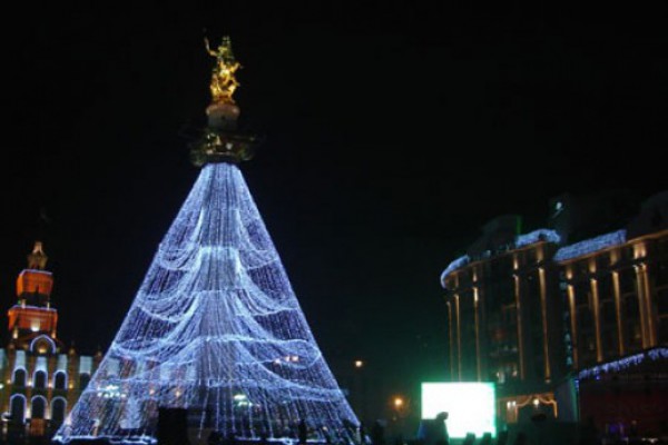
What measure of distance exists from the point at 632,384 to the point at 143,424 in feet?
65.4

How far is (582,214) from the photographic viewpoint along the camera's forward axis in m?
71.1

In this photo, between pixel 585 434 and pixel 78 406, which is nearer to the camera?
pixel 585 434

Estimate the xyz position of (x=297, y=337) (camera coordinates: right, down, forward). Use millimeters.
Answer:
(-1649, 5251, 38188)

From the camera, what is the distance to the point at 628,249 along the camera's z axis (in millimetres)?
62812

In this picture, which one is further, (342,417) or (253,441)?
(342,417)

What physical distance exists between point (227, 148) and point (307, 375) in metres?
12.1

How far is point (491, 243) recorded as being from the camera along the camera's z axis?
78375mm

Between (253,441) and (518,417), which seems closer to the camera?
(253,441)

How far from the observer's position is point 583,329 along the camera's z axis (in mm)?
67000

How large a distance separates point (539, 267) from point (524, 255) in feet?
8.71

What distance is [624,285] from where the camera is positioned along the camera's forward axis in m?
63.0

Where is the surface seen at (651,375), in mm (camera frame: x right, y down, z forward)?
(12838, 6183, 33844)

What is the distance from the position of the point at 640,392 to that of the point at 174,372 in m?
19.6

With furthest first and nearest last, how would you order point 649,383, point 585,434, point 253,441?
1. point 649,383
2. point 253,441
3. point 585,434

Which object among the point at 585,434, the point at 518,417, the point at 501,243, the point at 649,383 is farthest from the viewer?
the point at 501,243

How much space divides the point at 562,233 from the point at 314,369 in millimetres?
40993

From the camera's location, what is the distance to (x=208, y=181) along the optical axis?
40.0 metres

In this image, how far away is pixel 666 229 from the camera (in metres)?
59.0

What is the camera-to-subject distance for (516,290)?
73.9 metres

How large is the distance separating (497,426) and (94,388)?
53.9ft

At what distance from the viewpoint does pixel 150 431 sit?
1282 inches

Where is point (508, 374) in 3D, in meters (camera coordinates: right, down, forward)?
(15.39, 13.42, 74.00)
